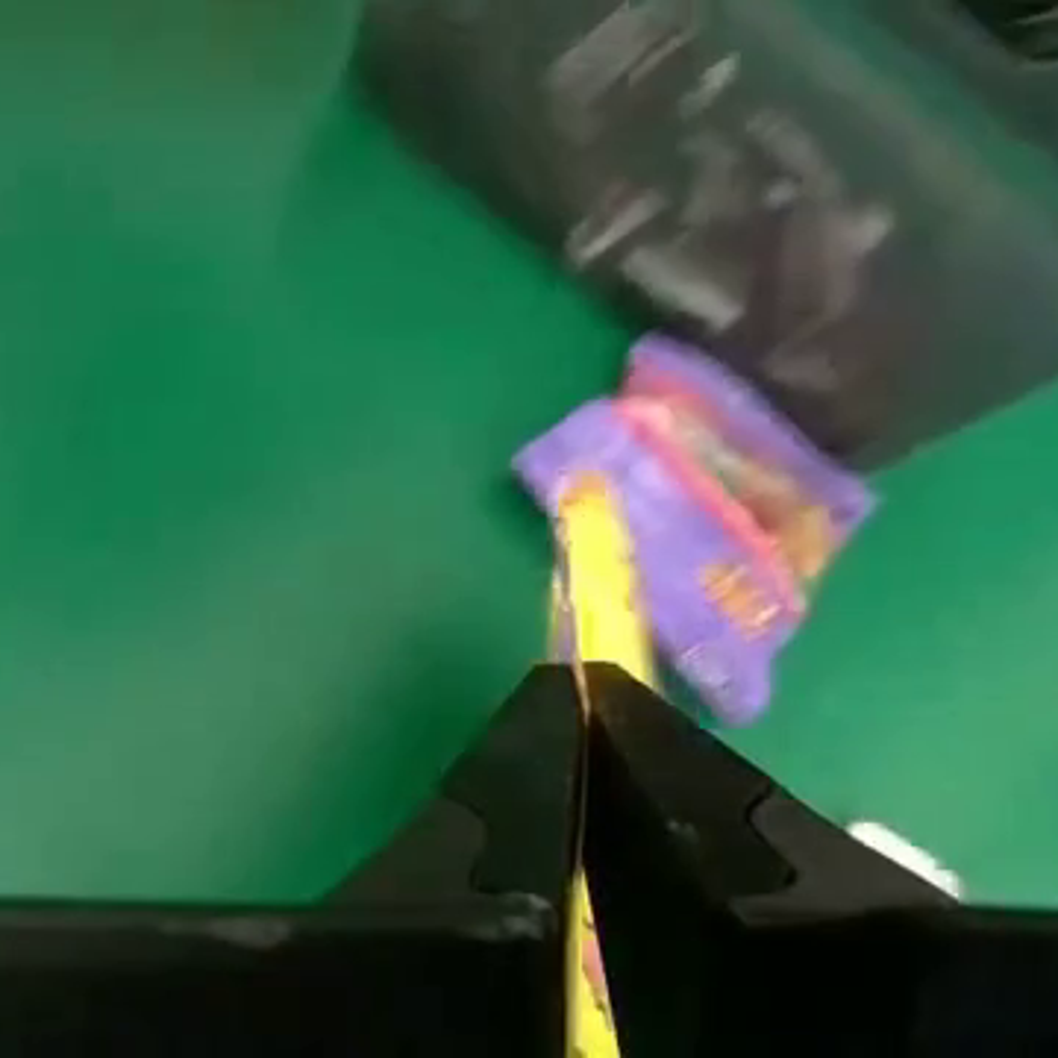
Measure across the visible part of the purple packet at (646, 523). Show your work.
True size: about 6.7 cm
Edge pixels: (561, 424), (771, 666)
Size in the image = sqrt((771 - 561)^2 + (666 - 424)^2) = 320 px
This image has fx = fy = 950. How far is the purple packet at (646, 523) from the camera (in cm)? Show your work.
Distance = focal length * true size / size in the image = 950 * 6.7 / 320 = 19.9 cm
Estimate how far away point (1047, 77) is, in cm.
26.6
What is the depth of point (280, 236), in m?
0.21
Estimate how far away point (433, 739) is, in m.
0.17
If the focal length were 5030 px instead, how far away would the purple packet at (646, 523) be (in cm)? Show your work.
Distance = focal length * true size / size in the image = 5030 * 6.7 / 320 = 105.3 cm
